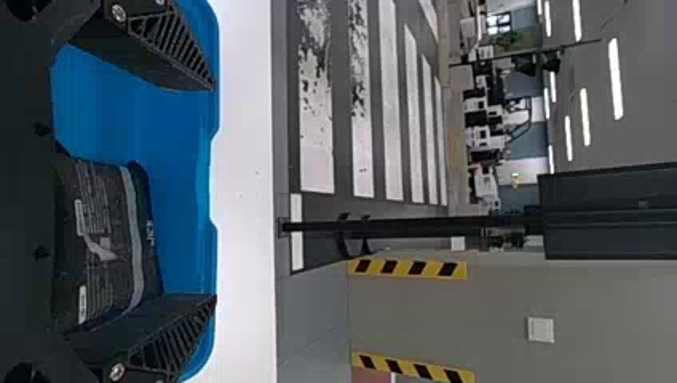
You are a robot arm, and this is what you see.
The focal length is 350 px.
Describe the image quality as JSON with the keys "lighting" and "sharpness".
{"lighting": "indoor, with bright ceiling lights", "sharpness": "somewhat soft, with little fine detail"}
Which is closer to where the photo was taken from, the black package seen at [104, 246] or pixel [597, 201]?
black package seen at [104, 246]
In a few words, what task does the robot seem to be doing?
Picking or placing a package
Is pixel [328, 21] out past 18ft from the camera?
no
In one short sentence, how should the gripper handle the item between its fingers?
Grip it firmly but gently so the soft packaging doesn't tear.
